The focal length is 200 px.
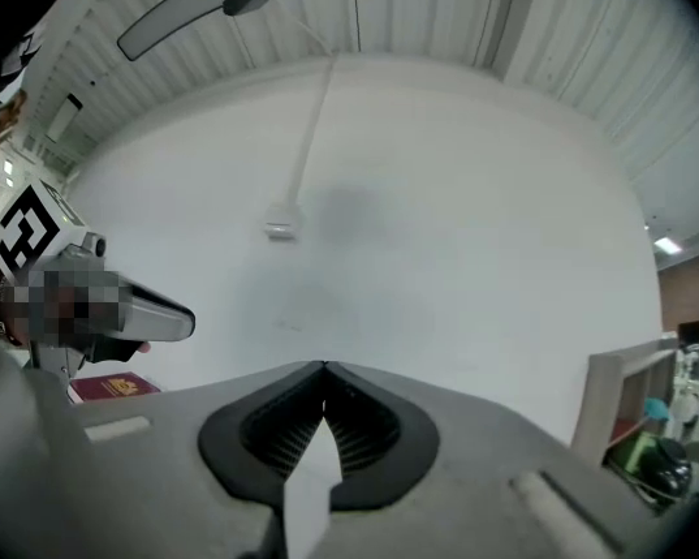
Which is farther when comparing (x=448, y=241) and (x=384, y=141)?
(x=384, y=141)

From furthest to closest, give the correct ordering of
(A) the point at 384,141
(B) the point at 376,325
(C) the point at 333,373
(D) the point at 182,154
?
(D) the point at 182,154
(A) the point at 384,141
(B) the point at 376,325
(C) the point at 333,373

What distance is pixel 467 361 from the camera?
40.8 centimetres

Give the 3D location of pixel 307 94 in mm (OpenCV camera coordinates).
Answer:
(-160, -793, 630)

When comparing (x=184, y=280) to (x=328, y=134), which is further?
(x=328, y=134)

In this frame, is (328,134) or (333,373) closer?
(333,373)

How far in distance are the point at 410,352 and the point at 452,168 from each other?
52.4 cm

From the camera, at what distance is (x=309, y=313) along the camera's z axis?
1.456 ft

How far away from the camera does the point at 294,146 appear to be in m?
0.554

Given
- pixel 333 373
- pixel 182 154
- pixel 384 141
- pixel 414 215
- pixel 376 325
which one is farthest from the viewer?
pixel 182 154

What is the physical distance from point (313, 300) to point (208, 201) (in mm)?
493

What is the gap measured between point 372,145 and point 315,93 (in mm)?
440

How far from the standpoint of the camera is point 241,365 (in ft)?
1.379

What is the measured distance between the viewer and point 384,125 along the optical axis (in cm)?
55.8

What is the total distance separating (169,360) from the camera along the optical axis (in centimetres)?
42.1

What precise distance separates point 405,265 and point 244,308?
0.408 m

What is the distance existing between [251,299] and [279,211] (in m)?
0.230

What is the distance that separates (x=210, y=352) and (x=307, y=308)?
0.292 m

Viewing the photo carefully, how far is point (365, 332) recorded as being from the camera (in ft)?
1.416

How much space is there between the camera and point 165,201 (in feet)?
1.786

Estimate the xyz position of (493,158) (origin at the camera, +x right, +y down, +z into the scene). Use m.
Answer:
(0.493, -0.388, 0.518)

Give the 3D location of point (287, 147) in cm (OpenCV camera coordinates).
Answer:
(-20.2, -44.0, 55.6)

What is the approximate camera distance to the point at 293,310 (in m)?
0.446
